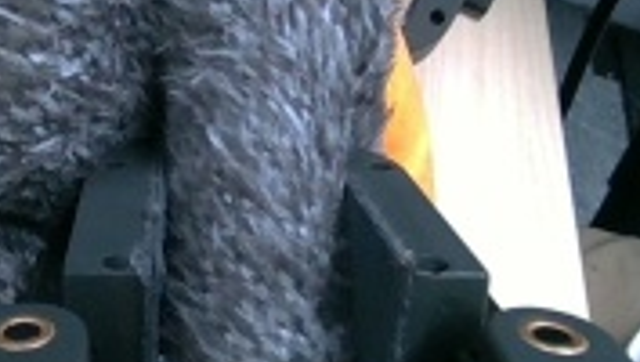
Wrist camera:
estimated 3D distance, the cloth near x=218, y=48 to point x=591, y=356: 5 centimeters
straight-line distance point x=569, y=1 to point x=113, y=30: 168 centimeters
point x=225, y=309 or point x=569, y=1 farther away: point x=569, y=1
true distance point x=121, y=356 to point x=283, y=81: 3 centimeters
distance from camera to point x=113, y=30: 9 centimeters
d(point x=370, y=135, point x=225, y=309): 3 centimeters
